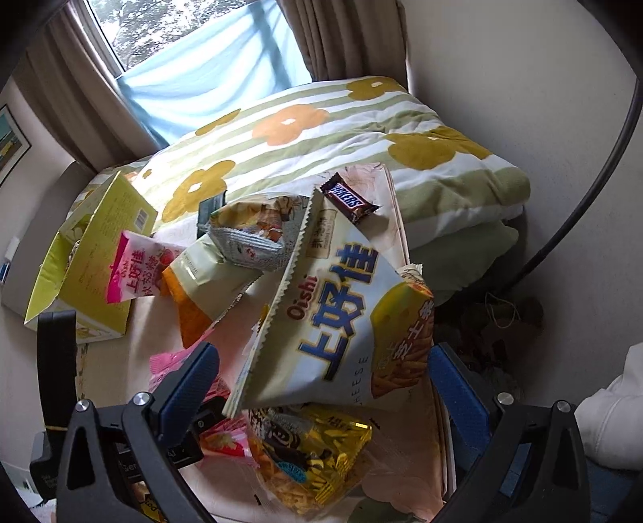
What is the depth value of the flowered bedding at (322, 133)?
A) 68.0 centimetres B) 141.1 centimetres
A)
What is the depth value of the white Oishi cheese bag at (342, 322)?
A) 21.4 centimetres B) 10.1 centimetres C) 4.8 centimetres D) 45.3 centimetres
B)
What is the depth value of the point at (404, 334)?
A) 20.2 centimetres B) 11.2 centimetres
B)
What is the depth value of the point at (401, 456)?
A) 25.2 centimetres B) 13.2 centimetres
B)
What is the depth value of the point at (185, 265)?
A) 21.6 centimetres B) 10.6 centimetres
A)
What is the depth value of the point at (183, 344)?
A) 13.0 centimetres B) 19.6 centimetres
B)
